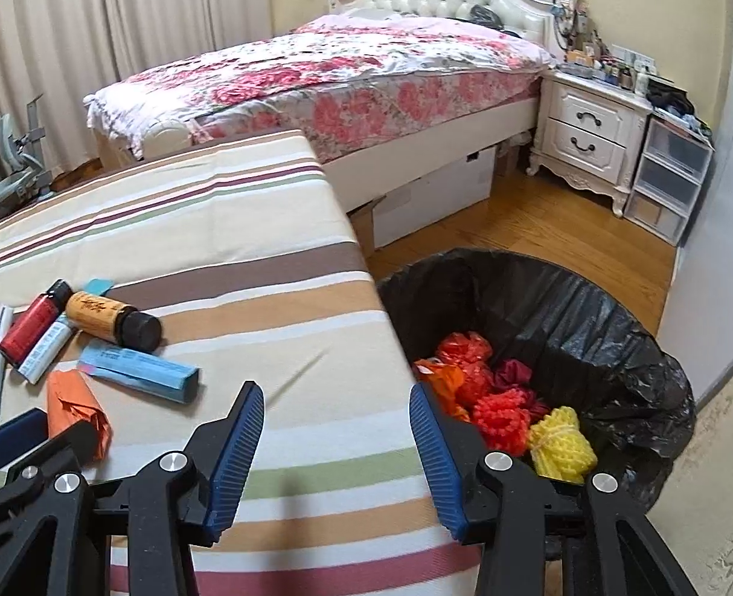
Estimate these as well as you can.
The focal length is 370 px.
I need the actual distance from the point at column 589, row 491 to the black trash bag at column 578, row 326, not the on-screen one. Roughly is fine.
11 inches.

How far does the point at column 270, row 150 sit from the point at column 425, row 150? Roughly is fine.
33 inches.

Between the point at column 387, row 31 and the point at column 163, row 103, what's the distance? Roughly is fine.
58 inches.

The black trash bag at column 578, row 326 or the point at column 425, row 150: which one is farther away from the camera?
The point at column 425, row 150.

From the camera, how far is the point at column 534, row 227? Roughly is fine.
53 inches.

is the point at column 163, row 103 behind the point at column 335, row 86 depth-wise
No.

